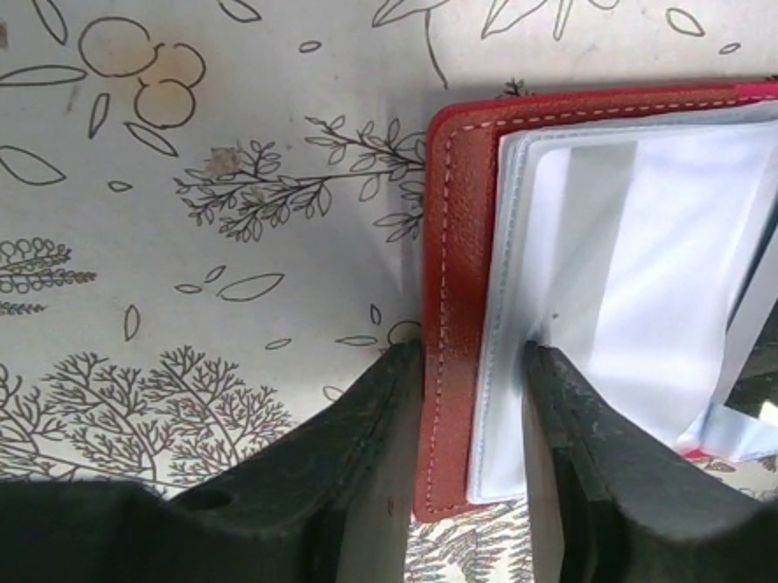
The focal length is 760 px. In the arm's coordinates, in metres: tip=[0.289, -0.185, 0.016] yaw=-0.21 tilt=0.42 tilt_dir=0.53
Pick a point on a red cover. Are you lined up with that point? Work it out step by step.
Red cover: at (469, 127)
Going straight down, the gripper lands at: (475, 362)
Error right in the image ≈ 0.000 m
Error up in the image ≈ 0.050 m
Image right, in the arm's axes = (cos(yaw), sin(yaw)) = (cos(-0.21), sin(-0.21)) = (0.978, -0.208)
Image up, in the arm's axes = (-sin(yaw), cos(yaw)) = (0.208, 0.978)
Move = error right · image right + error up · image up = 0.000 · (0.978, -0.208) + 0.050 · (0.208, 0.978) = (0.010, 0.049) m
Goal = tip + move = (0.289, -0.185) + (0.010, 0.049) = (0.299, -0.136) m
Distance to move = √(0.010² + 0.049²) = 0.050 m
Lined up (within 0.02 m)? 0.050 ≥ 0.02, so no
